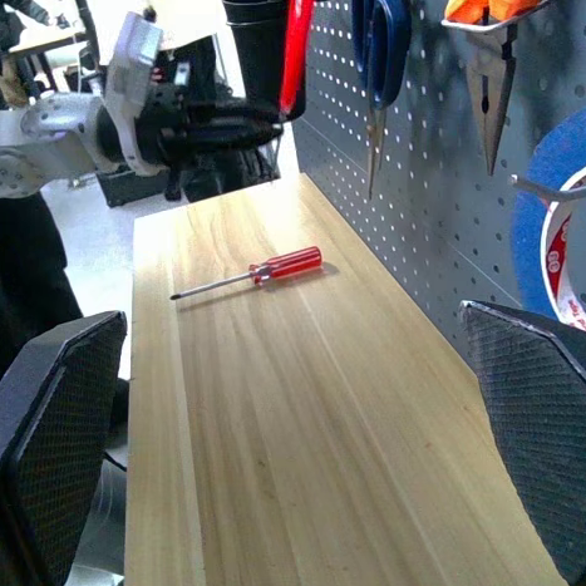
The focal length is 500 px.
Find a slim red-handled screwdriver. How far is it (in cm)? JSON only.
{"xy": [287, 265], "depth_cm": 57.1}
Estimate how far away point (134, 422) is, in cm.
44.4
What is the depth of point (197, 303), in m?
0.57
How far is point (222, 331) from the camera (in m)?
0.52
